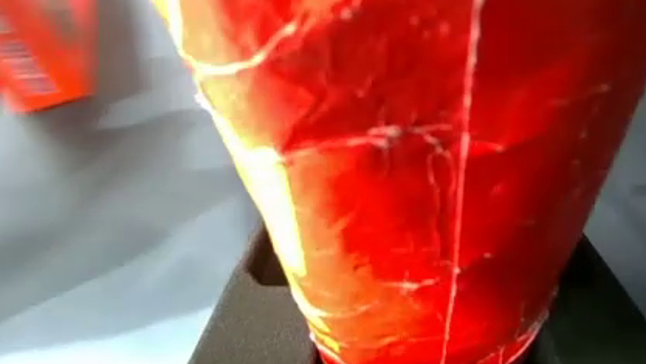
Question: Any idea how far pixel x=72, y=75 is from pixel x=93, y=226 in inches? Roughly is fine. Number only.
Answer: 4

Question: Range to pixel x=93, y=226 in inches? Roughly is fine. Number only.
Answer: 10

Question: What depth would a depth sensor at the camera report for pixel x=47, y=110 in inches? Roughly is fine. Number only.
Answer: 13

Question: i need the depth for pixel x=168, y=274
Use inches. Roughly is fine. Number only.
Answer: 10

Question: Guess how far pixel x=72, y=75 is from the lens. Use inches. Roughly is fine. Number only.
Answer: 12

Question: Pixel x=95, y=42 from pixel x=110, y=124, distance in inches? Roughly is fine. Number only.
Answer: 4

